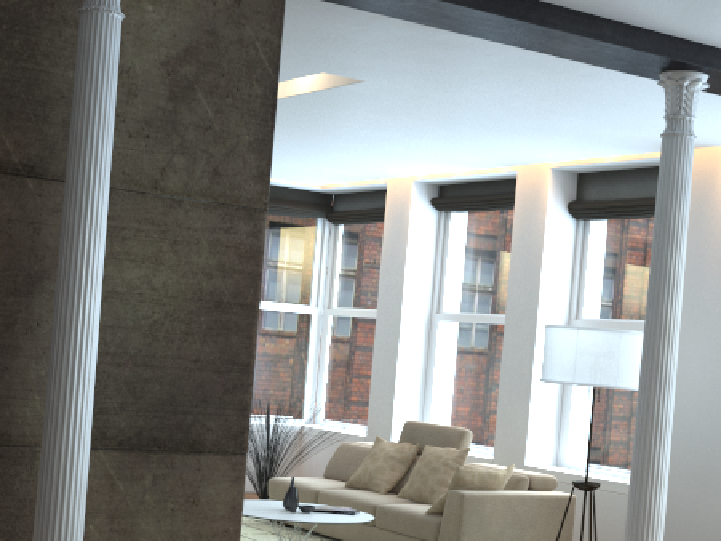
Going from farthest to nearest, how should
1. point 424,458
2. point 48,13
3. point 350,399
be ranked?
point 350,399 > point 424,458 > point 48,13

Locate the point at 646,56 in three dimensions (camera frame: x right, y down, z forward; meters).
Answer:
(1.29, -0.96, 6.50)

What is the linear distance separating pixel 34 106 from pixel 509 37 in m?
2.18

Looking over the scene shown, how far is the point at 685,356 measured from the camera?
9.75 m

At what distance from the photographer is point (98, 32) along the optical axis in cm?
513

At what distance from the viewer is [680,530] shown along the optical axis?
9.61m

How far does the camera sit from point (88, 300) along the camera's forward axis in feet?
16.7

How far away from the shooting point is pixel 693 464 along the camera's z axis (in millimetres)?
9573

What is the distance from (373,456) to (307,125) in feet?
8.75

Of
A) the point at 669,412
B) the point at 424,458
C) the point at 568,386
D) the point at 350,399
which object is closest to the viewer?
the point at 669,412

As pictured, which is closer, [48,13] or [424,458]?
[48,13]

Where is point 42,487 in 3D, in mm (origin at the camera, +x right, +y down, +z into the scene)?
(-1146, 780, 5047)

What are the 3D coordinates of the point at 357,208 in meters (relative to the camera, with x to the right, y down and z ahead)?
(-0.03, -0.60, 13.93)

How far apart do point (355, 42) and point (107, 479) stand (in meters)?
2.78

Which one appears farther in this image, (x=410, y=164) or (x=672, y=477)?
(x=410, y=164)

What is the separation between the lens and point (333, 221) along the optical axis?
14.2 metres

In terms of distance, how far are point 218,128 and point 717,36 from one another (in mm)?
2329

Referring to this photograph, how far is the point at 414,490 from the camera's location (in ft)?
33.9

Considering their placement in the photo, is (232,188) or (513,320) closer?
(232,188)

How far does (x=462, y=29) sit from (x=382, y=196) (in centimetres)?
732

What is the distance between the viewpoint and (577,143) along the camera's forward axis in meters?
9.80

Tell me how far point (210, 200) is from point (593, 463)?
5.95 meters

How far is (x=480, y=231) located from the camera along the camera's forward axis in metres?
12.4
